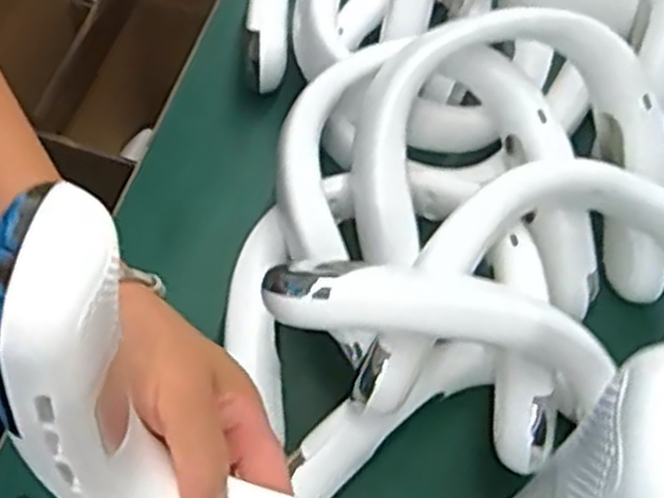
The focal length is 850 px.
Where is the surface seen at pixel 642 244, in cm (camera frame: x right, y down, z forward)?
(19.1, -0.3, 55.7)

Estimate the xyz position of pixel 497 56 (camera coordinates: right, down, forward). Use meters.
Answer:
(0.105, -0.124, 0.564)

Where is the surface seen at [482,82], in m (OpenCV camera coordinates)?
(0.097, -0.109, 0.572)

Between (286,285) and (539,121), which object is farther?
(539,121)

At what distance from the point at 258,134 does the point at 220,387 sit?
0.325 metres

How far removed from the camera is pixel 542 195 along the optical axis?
20.82 inches

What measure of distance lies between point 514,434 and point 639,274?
6.41 inches

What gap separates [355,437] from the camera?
49.1cm

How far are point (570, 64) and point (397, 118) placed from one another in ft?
0.441

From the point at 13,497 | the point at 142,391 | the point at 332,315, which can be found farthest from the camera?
the point at 13,497

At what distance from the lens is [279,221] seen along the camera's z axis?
0.561 m

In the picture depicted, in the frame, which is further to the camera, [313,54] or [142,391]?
[313,54]

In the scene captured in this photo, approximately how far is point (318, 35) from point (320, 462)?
0.297m

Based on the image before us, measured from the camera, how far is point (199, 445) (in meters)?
0.334

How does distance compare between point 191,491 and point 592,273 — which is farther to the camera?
point 592,273

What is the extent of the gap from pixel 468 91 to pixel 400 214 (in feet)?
0.427

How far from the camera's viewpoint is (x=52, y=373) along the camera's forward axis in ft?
0.703

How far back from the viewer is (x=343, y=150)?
631 millimetres

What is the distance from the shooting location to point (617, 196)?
52.5cm

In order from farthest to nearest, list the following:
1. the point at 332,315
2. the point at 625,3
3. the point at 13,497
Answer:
the point at 625,3 > the point at 13,497 > the point at 332,315

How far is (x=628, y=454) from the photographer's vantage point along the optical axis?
202mm

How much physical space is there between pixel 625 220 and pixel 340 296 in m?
0.226

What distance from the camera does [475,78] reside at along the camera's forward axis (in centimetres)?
57.3
